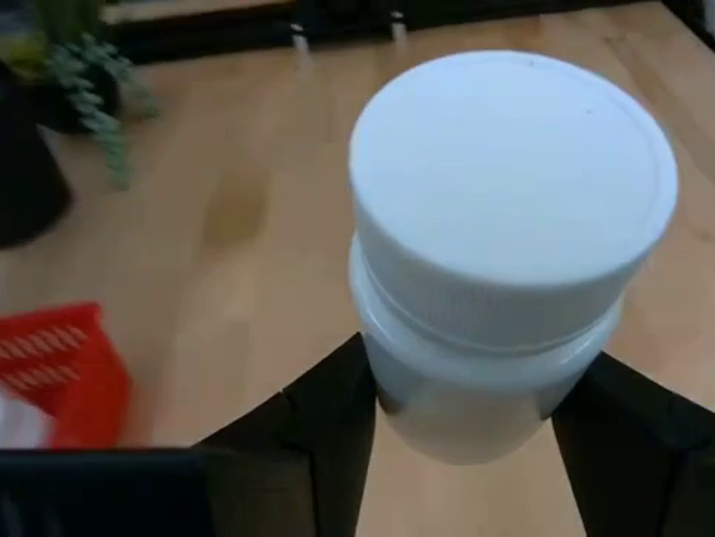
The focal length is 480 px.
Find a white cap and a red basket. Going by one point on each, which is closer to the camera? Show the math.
White cap: at (513, 169), depth ≈ 5.0 cm
Red basket: at (43, 351), depth ≈ 26.0 cm
Comparison: 5.0 < 26.0
Closer: white cap
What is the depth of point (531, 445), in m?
0.24
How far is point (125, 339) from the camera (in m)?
0.30
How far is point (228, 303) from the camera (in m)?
0.31
